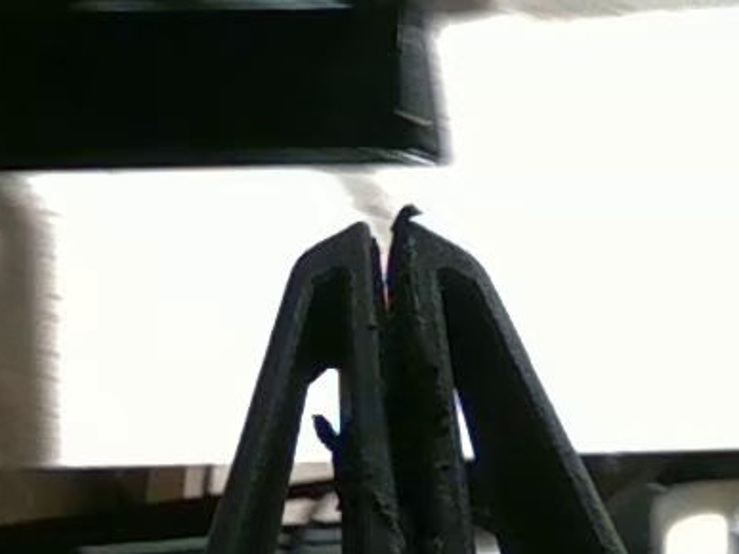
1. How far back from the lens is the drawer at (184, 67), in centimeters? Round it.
22
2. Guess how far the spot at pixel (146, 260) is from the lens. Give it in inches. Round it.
11
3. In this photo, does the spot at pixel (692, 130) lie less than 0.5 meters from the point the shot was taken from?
yep
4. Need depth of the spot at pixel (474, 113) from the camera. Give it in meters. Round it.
0.27
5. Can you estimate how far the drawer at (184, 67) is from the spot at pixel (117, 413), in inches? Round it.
5
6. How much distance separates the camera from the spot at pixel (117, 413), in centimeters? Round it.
31
